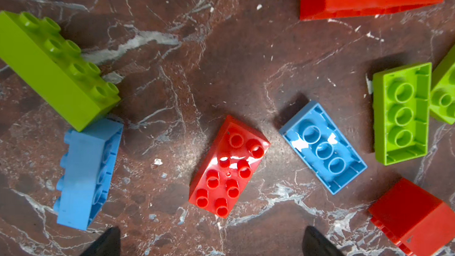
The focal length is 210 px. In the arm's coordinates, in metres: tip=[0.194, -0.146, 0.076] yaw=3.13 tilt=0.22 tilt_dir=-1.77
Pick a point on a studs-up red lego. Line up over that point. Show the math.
Studs-up red lego: at (228, 166)
Where the gripper would land: (205, 178)
Gap right in the image ≈ 0.016 m
Gap up in the image ≈ 0.010 m
Image right, in the arm's axes = (cos(yaw), sin(yaw)) = (cos(3.13), sin(3.13)) = (-1.000, 0.012)
Image up, in the arm's axes = (-sin(yaw), cos(yaw)) = (-0.012, -1.000)
Move = gap right × image right + gap up × image up = 0.016 × (-1.000, 0.012) + 0.010 × (-0.012, -1.000) = (-0.016, -0.010) m
Target = tip + move = (0.194, -0.146) + (-0.016, -0.010) = (0.178, -0.156) m
Length of the move = √((-0.016)² + (-0.010)²) = 0.019 m
Lined up already (within 0.02 m)? 0.019 < 0.02, so yes
